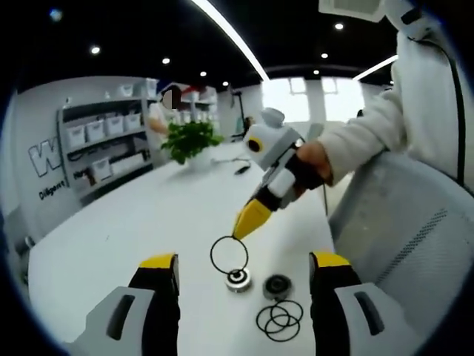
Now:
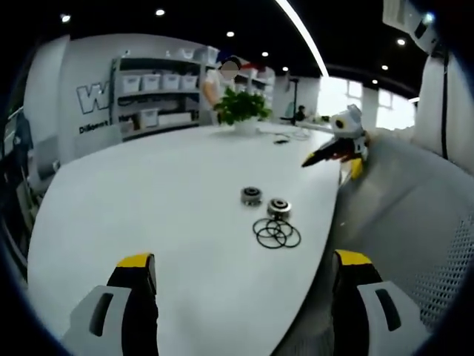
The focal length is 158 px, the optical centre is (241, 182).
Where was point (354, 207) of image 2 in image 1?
[353, 237]
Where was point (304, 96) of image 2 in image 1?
[249, 106]
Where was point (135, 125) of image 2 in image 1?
[91, 180]
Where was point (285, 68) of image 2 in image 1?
[225, 83]
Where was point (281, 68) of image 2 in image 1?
[222, 84]
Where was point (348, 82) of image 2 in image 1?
[289, 80]
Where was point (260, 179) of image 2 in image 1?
[238, 243]
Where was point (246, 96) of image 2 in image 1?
[193, 128]
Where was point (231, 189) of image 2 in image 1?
[209, 272]
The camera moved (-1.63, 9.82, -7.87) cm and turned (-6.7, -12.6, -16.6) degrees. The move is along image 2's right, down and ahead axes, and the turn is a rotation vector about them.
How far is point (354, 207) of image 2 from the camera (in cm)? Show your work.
Match in image 1: (353, 237)
Lens distortion: too large to triangulate
Depth by eye ≈ 29.0 cm
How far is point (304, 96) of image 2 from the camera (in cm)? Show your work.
Match in image 1: (249, 106)
Lens distortion: too large to triangulate
Depth by eye ≈ 420.6 cm
